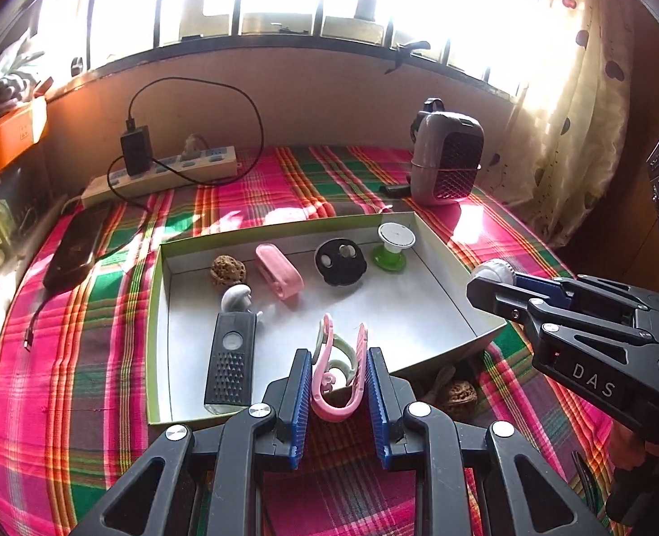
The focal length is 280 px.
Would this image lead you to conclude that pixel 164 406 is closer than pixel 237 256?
Yes

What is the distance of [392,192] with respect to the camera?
0.372 m

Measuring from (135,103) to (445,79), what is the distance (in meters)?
0.604

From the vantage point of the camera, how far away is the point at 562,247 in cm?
63.3

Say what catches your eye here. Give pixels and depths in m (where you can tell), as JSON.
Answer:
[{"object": "walnut", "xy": [458, 396], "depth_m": 0.144}, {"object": "box", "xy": [155, 340], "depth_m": 0.147}, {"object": "plaid cloth", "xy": [67, 385]}, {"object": "pink clip", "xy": [337, 385], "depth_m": 0.106}]

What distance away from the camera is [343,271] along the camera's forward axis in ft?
0.741

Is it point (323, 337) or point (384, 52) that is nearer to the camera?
point (323, 337)

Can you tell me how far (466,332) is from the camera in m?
0.208

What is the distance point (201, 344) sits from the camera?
175 millimetres

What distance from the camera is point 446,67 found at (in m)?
0.439

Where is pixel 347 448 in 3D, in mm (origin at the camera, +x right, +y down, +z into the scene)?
(10, 105, 138)

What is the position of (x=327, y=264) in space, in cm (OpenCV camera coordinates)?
(-0.1, -0.3, 22.4)

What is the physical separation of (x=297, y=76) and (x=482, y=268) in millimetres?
447

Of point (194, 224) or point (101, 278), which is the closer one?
point (101, 278)

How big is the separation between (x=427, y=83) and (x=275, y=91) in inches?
12.15

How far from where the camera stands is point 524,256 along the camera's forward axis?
312 mm

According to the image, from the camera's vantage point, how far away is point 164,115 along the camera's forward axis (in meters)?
0.365

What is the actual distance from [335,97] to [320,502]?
557 millimetres
